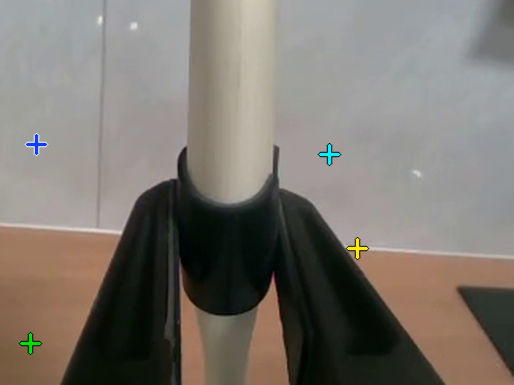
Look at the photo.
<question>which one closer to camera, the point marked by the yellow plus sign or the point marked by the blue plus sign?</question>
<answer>The point marked by the blue plus sign.</answer>
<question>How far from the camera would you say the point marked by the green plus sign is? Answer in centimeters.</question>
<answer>Roughly 49 cm.</answer>
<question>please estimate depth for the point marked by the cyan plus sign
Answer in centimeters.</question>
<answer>Roughly 68 cm.</answer>
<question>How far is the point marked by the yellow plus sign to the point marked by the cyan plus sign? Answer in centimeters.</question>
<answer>Roughly 17 cm.</answer>
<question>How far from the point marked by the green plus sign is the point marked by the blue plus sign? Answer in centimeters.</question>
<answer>Roughly 24 cm.</answer>
